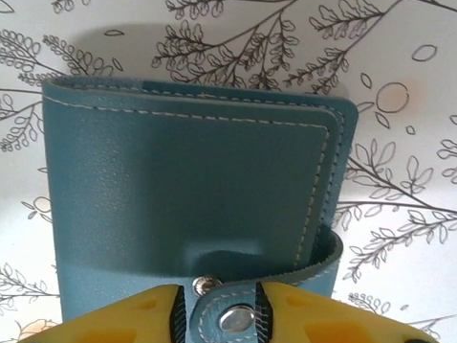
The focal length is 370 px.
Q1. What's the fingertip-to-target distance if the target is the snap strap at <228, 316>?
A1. 0.007 metres.

